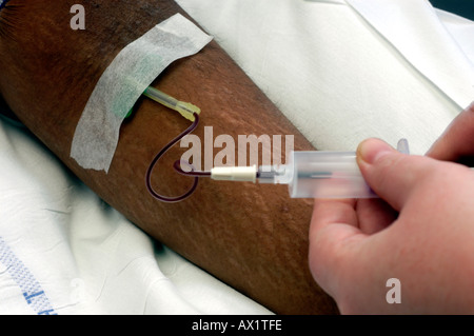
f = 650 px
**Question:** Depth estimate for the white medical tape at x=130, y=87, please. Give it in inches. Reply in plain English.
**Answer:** I'd estimate 16.2 inches.

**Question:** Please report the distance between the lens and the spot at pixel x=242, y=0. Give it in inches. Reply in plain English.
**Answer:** 19.2 inches or so.

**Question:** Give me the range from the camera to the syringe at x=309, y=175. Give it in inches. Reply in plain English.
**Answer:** The syringe at x=309, y=175 sits about 13.4 inches away.

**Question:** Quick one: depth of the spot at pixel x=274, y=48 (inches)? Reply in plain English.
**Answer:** Roughly 18.8 inches from the viewpoint.

